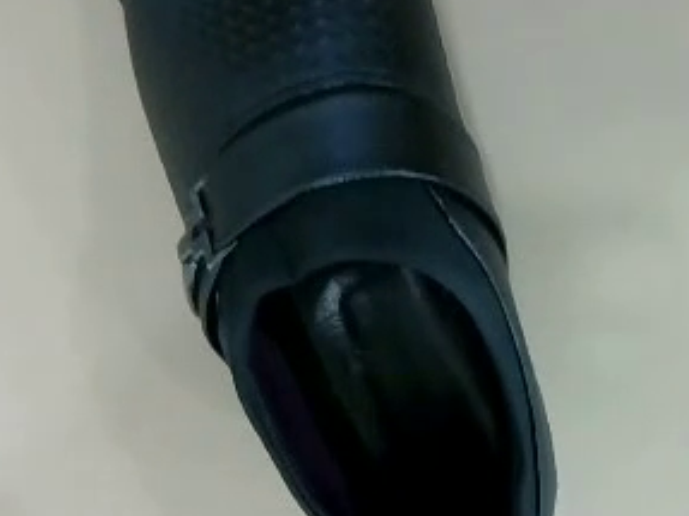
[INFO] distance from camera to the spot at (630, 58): 26.1 centimeters
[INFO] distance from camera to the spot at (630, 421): 29.3 centimeters
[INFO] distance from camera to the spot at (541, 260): 28.0 centimeters
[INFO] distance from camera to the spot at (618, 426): 29.4 centimeters
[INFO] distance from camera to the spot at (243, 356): 19.6 centimeters
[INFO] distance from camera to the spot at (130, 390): 30.2 centimeters
